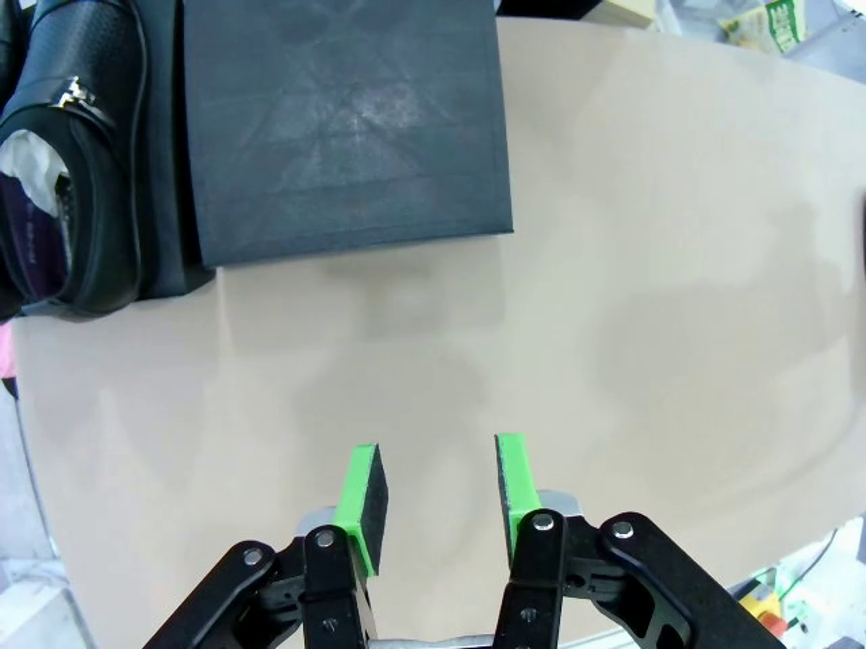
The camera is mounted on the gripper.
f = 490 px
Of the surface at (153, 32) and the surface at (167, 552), the surface at (167, 552) is lower.
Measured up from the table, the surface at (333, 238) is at 6.2 cm.
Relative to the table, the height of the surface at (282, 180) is 7.3 cm.
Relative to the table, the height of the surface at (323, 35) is 9.8 cm.
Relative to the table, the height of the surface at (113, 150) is 13.3 cm.
